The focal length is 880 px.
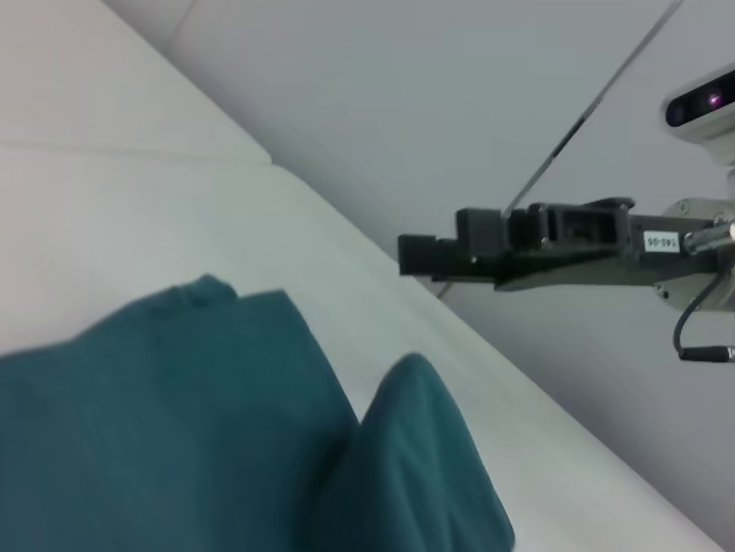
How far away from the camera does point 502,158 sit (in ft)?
2.648

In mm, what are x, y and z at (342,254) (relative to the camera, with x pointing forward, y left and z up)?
(748, 21, 18)

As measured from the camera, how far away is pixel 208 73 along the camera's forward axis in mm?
915

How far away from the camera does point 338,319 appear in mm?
622

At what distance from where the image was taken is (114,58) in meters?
0.796

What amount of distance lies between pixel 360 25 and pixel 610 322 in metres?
0.359

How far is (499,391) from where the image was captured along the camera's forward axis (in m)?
0.710

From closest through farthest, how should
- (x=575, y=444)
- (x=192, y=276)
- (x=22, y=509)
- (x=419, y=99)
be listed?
1. (x=22, y=509)
2. (x=192, y=276)
3. (x=575, y=444)
4. (x=419, y=99)

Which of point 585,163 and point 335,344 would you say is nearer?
point 335,344

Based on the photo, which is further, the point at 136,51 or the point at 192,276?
the point at 136,51

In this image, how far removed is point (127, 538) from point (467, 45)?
0.612m

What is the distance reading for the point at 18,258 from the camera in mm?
432

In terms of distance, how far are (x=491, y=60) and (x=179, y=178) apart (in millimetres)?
312

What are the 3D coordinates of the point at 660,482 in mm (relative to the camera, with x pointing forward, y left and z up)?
(770, -250, -177)

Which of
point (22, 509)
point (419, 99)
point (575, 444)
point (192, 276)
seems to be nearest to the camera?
point (22, 509)

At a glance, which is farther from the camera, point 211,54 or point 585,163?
point 211,54

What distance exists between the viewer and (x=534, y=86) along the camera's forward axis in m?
0.790

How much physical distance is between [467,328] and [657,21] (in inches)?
11.80

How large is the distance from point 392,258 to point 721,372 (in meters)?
0.304

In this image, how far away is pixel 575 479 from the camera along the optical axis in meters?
0.651

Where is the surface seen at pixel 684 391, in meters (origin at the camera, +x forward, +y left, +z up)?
(0.760, -0.267, -0.097)

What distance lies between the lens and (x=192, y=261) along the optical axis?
1.811ft

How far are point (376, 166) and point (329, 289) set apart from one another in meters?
0.227
